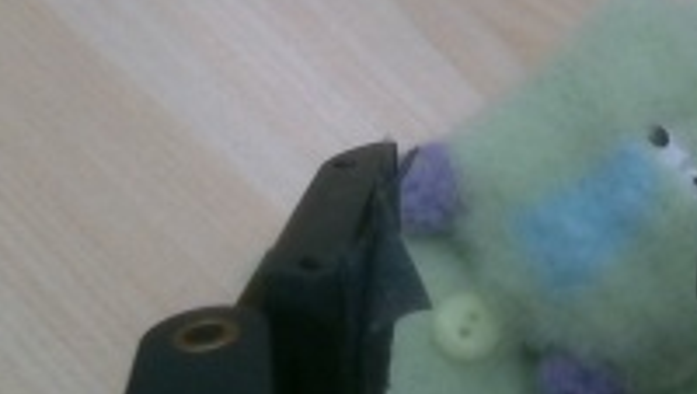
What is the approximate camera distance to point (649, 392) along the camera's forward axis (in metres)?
0.11

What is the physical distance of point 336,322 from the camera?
0.07 metres

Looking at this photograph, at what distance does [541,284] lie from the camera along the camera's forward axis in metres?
0.12

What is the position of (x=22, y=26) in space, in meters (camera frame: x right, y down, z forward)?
(-0.070, -0.038, 0.179)

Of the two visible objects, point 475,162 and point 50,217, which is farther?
point 50,217

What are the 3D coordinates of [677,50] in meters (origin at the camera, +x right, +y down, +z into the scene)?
(0.056, -0.025, 0.121)

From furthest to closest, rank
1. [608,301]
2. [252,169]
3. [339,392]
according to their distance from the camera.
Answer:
[252,169] > [608,301] > [339,392]

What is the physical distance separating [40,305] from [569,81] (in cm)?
10.5

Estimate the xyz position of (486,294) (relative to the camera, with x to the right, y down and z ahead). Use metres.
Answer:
(0.022, 0.016, 0.121)

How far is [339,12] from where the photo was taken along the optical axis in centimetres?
17.0

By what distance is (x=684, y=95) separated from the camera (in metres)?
0.12

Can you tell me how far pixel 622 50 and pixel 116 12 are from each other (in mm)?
113

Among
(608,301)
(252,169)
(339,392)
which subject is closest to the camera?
(339,392)

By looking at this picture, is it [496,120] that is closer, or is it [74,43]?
[496,120]

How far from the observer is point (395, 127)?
0.515 feet

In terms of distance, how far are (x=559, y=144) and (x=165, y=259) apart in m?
0.08

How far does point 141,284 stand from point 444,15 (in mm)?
83

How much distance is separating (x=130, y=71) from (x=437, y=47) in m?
0.07

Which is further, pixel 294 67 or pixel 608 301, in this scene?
pixel 294 67

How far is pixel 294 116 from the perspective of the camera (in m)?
0.16

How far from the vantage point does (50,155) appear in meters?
0.17

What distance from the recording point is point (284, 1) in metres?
0.17
